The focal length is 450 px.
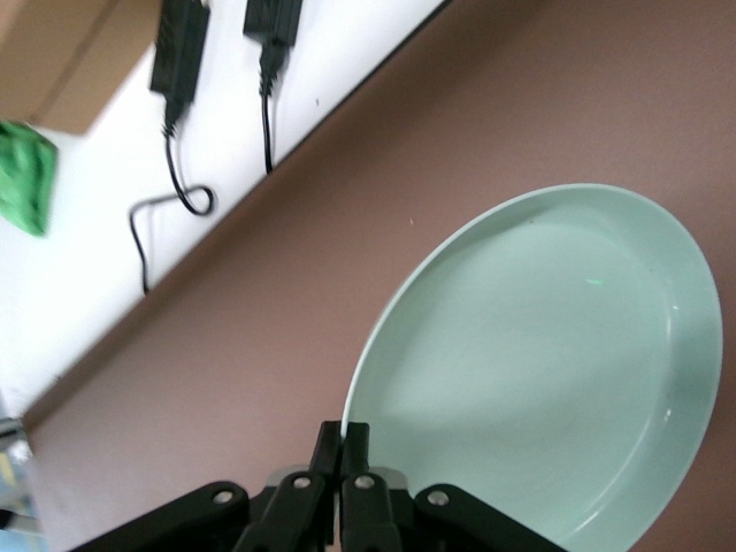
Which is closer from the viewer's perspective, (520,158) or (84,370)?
(520,158)

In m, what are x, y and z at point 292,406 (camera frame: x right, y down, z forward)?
(-0.082, 0.131, 0.463)

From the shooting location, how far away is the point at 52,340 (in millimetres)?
689

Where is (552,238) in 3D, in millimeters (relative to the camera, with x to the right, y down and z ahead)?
(69, -16, 168)

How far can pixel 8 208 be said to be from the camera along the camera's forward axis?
0.666 meters

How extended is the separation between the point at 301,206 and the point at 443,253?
0.306 meters

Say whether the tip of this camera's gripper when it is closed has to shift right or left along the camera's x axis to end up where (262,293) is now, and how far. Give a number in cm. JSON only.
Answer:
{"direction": "left", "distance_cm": 10.4}

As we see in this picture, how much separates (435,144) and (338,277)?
0.489ft

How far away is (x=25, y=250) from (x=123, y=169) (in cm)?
28.0

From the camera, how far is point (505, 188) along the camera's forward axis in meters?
0.347

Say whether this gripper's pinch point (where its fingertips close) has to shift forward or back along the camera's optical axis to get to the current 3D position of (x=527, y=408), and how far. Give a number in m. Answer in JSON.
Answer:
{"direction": "forward", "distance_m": 0.020}

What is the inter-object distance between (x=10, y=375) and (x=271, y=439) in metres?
0.584

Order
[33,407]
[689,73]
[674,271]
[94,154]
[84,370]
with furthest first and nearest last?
[33,407] → [84,370] → [94,154] → [689,73] → [674,271]

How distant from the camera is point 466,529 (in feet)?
0.319

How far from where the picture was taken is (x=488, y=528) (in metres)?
0.098

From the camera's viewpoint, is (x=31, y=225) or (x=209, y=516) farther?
(x=31, y=225)

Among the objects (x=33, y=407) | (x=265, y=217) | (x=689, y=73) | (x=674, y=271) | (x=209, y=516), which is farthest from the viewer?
(x=33, y=407)

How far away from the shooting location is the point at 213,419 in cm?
52.0

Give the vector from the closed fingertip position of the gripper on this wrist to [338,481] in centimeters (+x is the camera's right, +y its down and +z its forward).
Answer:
(0.1, -0.5, -3.8)

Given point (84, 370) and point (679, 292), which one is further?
point (84, 370)

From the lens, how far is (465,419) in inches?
6.98

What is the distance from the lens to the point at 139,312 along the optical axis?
57.2 centimetres

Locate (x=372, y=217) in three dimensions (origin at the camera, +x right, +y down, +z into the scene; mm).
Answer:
(0, -57, 403)

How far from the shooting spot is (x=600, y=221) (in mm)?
170

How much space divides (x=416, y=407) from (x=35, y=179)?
726mm

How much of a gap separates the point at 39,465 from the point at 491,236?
871 mm

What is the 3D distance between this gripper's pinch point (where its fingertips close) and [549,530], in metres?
0.108
